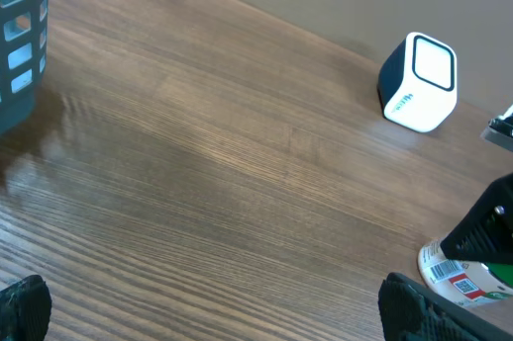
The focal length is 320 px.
**Looking at this frame, how far are the fingertips from the barcode at [448, 268]? In centimeters, please. Roughly is fine.**
30 cm.

